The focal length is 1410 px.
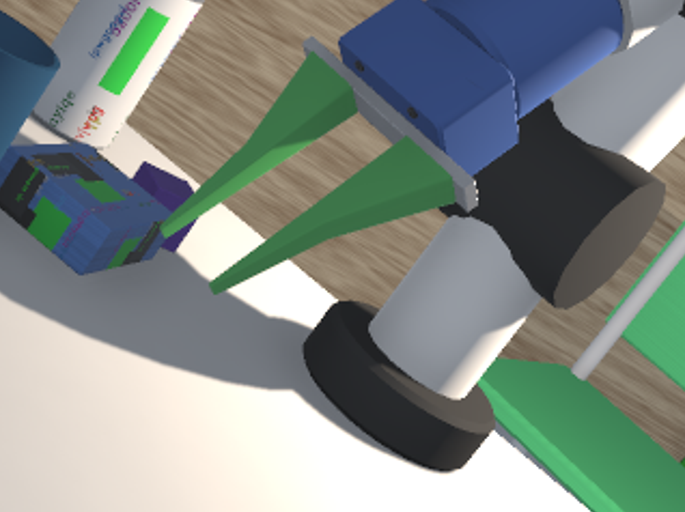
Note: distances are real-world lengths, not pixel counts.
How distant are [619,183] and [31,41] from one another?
30.8 centimetres

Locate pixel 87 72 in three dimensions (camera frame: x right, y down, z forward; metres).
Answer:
(-0.157, -0.113, 0.857)

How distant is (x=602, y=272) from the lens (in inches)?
30.91

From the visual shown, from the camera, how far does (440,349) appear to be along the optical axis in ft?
2.545

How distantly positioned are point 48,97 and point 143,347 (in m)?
0.248

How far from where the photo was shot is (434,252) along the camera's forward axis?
0.784 metres

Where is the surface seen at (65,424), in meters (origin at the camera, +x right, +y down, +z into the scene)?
(-0.112, 0.069, 0.569)

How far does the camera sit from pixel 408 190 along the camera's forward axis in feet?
1.773

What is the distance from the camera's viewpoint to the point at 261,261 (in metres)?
0.539

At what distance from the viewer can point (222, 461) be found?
63.2 cm

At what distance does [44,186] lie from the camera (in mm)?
708

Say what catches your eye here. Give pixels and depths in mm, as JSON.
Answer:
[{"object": "box", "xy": [78, 205], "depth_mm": 703}, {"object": "can", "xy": [115, 44], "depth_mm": 851}]

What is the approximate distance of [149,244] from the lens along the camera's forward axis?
2.518 feet
